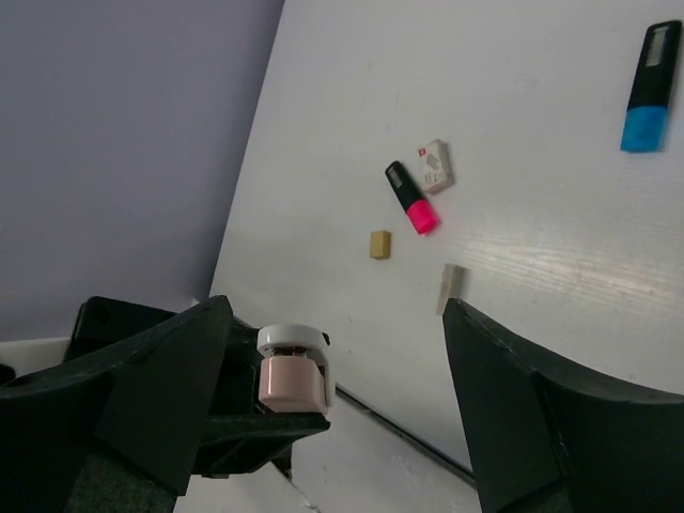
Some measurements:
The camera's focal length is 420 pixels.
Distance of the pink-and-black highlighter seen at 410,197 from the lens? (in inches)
19.0 inches.

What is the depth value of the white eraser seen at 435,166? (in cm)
46.5 centimeters.

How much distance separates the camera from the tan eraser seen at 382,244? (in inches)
20.0 inches.

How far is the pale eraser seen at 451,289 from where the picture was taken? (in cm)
42.6 centimeters.

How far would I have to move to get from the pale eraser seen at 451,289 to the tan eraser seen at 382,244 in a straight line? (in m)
0.115 meters.

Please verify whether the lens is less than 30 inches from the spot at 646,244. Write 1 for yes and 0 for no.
1

